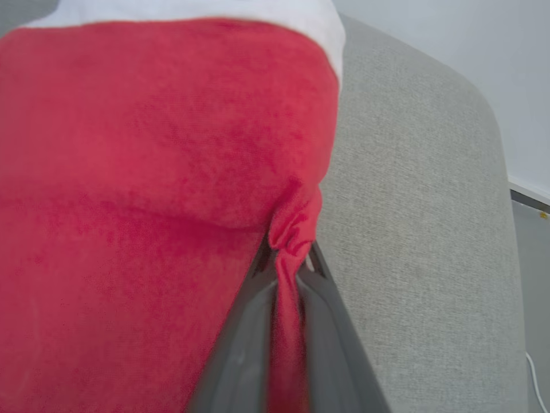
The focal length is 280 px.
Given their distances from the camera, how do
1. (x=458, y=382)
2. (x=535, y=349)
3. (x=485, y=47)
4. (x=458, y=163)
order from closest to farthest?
(x=458, y=382) < (x=458, y=163) < (x=485, y=47) < (x=535, y=349)

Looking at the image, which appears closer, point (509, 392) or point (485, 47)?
point (509, 392)

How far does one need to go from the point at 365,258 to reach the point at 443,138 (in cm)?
15.6

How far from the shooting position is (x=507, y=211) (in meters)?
0.254

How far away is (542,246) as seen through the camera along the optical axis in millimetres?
683

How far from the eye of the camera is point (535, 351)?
543 mm

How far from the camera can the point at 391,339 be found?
17.0 centimetres

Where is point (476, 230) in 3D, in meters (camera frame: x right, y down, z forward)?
(0.177, 0.020, 0.226)

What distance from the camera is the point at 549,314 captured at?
0.603 m

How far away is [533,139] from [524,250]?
327 mm

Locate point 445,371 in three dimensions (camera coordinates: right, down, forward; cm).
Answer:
(11.9, 11.5, 17.3)

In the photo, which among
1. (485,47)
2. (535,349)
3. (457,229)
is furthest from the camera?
(535,349)

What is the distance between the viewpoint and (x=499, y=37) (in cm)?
38.5

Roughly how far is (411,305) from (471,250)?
83mm

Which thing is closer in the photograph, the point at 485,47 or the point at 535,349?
the point at 485,47

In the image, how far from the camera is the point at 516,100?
460 mm

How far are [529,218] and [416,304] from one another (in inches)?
32.24

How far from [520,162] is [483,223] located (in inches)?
20.40

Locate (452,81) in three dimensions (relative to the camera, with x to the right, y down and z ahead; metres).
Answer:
(0.203, -0.144, 0.308)

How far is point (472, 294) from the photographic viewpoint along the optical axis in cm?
20.2

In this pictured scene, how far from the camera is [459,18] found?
0.379 metres

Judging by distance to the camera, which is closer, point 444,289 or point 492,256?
point 444,289

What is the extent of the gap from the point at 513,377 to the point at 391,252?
0.484ft
